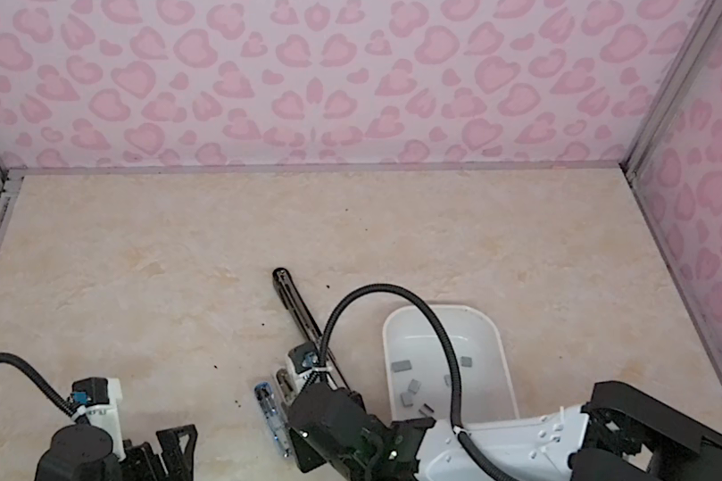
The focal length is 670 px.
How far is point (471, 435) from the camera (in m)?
0.595
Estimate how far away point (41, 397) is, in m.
0.689
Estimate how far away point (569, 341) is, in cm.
100.6
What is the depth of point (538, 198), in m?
1.197
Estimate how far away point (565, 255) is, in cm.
110.9
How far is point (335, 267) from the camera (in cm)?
109.1
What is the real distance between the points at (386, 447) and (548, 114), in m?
0.751
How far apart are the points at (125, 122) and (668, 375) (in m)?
0.958
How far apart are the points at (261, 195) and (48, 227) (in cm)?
37.8
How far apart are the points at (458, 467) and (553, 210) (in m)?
0.718
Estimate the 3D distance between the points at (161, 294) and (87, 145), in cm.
34.9
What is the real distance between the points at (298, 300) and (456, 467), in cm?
46.5
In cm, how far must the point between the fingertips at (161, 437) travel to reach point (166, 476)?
9.4
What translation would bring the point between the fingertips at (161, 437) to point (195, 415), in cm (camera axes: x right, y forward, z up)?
2.6, 12.1, -0.7
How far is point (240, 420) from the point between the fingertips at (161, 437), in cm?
14.6
